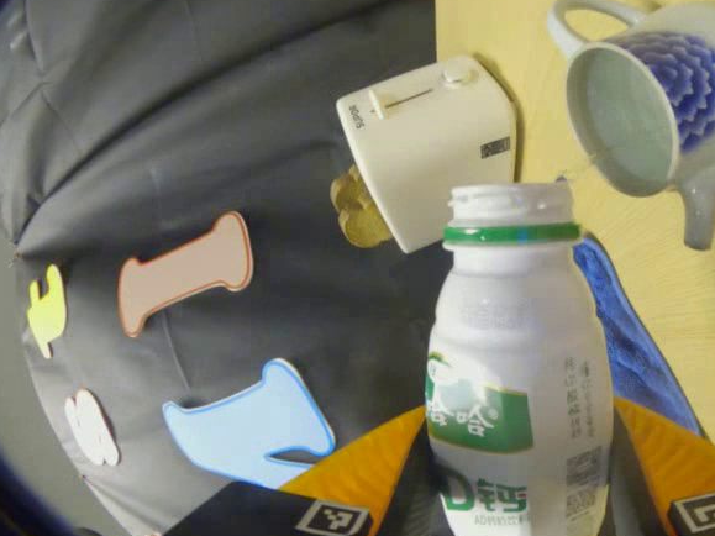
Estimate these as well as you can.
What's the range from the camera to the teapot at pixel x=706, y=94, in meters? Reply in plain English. Looking through the camera, the teapot at pixel x=706, y=94 is about 0.079 m away.
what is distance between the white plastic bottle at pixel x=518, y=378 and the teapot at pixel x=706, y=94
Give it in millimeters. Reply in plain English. In the real scene, the white plastic bottle at pixel x=518, y=378 and the teapot at pixel x=706, y=94 are separated by 119 mm, point to point.
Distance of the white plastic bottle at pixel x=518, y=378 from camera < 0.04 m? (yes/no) no
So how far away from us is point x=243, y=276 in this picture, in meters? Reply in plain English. Along the camera's viewing axis, point x=243, y=276 is 0.621 m out.
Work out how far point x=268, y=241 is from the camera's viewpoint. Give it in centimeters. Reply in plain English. The distance between the lens and point x=268, y=241 is 63.0 cm.
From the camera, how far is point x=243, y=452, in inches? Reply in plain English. Seen from the camera, point x=243, y=452 lies at a depth of 21.0 in.
